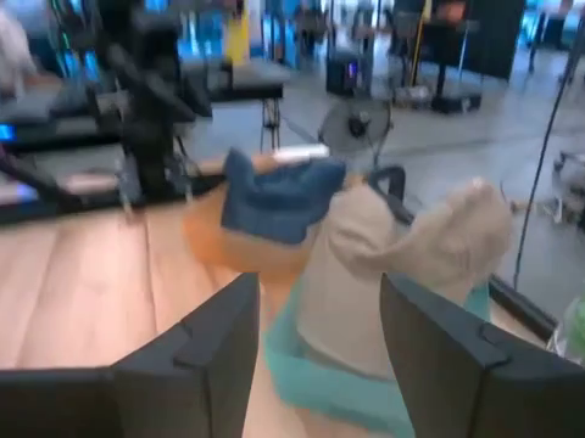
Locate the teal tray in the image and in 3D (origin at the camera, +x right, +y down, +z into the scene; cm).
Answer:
(319, 353), at (2.4, 11.9, 34.7)

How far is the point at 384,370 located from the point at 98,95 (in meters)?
0.402

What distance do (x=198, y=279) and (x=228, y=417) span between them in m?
0.461

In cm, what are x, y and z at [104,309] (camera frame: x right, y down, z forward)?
(-22.4, 10.8, 46.3)

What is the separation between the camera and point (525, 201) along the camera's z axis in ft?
8.376

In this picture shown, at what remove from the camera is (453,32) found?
416.6 cm

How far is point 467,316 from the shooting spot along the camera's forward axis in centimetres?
7.7

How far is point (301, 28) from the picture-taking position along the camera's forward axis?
4.605 metres

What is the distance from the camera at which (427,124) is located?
401.2 cm

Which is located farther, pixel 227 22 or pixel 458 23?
pixel 458 23

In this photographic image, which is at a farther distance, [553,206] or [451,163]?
[451,163]

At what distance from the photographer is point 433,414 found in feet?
0.253

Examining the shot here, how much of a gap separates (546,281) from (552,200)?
999 mm

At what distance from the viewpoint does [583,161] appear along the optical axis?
9.046 ft

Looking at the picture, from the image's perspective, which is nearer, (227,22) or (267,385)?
(267,385)

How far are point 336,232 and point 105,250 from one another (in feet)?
1.217

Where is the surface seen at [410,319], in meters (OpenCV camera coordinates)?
(0.026, 0.022, 0.086)

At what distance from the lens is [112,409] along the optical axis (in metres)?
0.035
